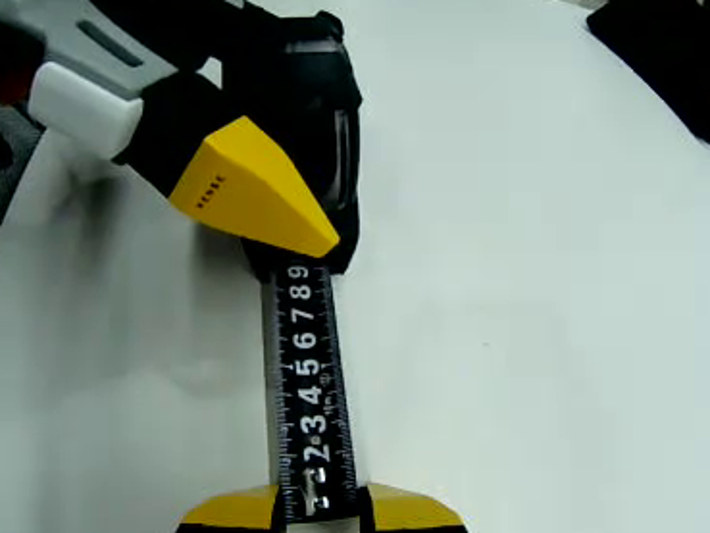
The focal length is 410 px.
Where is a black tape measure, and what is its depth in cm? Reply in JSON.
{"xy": [318, 482], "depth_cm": 11.3}
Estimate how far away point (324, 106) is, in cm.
11.4
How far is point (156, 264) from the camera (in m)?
0.17
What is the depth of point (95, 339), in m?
0.15
